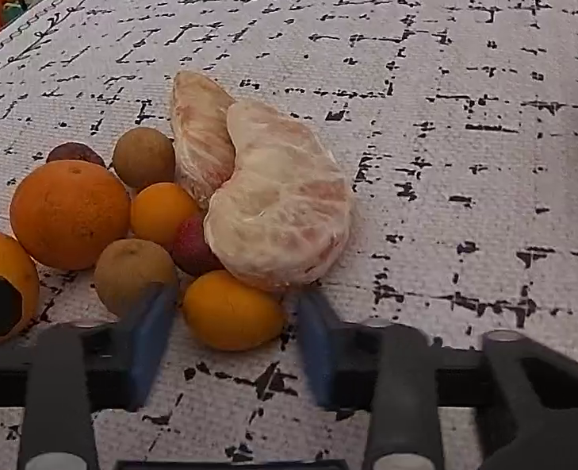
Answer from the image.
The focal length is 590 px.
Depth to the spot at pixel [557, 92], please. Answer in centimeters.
22.4 cm
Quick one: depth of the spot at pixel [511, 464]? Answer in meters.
0.060 m
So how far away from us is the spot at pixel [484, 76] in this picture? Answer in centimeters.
24.0 cm
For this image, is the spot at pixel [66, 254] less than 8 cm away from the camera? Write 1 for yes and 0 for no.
0
